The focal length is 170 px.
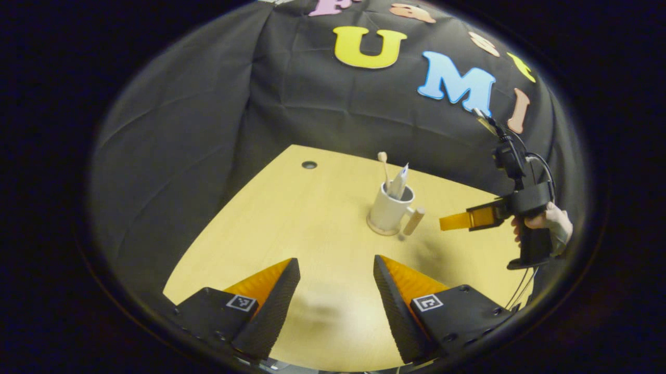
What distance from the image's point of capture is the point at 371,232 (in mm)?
406

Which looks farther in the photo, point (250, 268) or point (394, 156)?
point (394, 156)

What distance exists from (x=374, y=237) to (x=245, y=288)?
36.1cm

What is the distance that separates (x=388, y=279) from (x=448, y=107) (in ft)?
2.543

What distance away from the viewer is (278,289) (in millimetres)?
86

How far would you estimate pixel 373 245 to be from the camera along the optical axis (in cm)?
37.6

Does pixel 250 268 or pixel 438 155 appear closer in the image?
pixel 250 268

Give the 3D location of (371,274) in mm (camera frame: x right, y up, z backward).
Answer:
(84, -213, -318)

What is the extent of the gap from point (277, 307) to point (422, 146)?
2.608ft

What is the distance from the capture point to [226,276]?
261mm

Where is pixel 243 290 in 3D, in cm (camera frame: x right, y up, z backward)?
(-5.8, -7.4, -7.7)

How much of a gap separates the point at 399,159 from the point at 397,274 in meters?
0.725

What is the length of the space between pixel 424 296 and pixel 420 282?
2.6 cm

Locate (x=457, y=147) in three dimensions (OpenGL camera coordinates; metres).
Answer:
(0.578, 0.223, -0.593)

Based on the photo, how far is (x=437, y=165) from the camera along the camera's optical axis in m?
0.685

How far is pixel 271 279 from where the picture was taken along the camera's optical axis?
0.323 ft

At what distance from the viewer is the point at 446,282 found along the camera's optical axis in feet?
0.888

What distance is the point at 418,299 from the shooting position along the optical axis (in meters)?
0.060

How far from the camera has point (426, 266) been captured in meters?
0.316

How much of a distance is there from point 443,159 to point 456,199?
0.813 ft
